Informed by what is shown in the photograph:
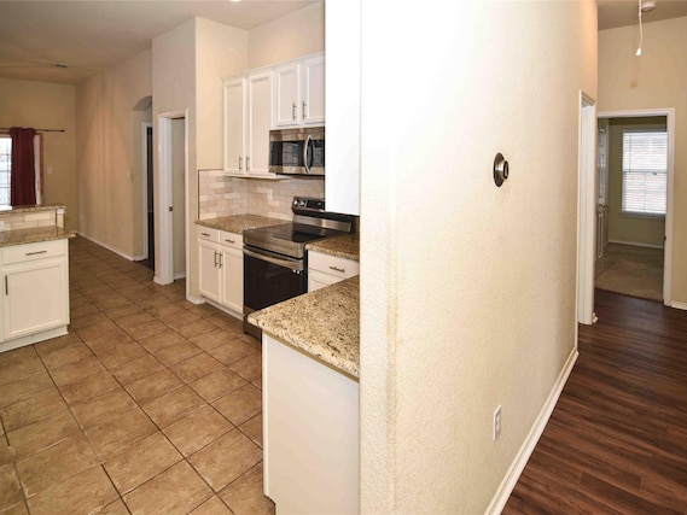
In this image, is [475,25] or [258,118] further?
[258,118]

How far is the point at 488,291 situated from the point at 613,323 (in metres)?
3.35

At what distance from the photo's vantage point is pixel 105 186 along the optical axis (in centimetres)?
723

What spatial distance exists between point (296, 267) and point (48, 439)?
1869mm

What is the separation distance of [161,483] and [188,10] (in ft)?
13.5

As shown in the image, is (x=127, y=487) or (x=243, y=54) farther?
(x=243, y=54)

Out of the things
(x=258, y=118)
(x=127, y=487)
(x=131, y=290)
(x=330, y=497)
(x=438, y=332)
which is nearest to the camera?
(x=438, y=332)

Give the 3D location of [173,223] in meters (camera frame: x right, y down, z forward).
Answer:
(-2.21, -0.44, 5.50)

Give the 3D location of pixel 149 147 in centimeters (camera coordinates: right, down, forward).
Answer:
(-301, -170, 656)

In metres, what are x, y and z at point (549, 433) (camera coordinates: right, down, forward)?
(1.20, 1.02, 2.43)

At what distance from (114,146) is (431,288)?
7077 millimetres

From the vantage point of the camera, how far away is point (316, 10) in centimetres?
395

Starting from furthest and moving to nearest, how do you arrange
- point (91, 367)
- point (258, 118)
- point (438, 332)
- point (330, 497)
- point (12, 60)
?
1. point (12, 60)
2. point (258, 118)
3. point (91, 367)
4. point (330, 497)
5. point (438, 332)

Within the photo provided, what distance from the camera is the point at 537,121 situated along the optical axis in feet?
6.73

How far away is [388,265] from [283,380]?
2.70 ft

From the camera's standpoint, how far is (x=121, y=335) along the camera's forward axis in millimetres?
3885

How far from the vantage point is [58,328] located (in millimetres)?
3847

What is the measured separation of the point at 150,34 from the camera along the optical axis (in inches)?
193

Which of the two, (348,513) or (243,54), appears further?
(243,54)

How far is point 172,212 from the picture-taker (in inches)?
212

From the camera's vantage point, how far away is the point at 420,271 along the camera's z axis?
3.83 feet

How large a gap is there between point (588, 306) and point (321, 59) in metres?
3.35

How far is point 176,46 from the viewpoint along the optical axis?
4657 millimetres
